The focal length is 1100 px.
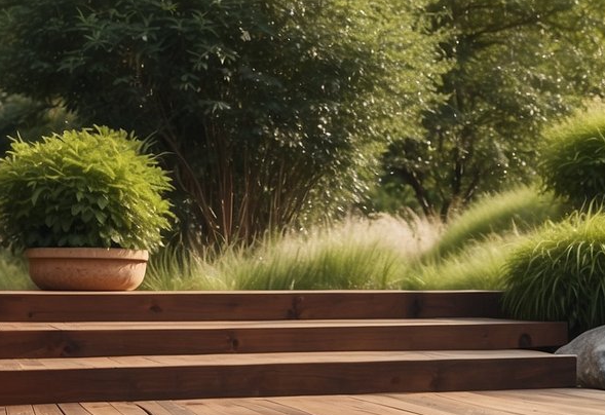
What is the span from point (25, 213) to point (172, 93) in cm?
343

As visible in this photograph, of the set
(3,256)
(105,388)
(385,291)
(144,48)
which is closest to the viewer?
(105,388)

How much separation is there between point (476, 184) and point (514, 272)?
34.3ft

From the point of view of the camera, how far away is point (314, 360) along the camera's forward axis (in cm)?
449

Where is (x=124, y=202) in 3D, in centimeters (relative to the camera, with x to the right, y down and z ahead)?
(-89, -2, 570)

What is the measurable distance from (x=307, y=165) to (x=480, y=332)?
408 cm

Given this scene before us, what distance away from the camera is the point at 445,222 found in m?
11.0

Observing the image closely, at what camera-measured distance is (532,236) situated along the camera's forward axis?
237 inches

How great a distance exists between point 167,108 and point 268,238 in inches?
56.2

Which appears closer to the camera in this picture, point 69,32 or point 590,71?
point 69,32

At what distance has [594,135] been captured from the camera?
6619 mm

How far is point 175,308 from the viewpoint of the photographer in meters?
5.31

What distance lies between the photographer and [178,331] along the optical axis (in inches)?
186

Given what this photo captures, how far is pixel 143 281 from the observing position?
22.2 feet

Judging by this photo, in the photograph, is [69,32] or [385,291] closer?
[385,291]

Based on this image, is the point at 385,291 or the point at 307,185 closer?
the point at 385,291

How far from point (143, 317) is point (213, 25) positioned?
3.81 meters

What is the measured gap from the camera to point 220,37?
8.60m

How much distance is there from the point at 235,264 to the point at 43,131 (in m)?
7.05

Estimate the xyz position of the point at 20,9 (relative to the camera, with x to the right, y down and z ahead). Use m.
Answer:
(-2.22, -1.56, 9.10)

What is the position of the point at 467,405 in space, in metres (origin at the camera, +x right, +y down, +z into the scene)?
(0.59, 0.71, 3.89)

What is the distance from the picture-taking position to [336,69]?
8.76 m

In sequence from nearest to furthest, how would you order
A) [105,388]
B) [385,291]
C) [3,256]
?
[105,388], [385,291], [3,256]
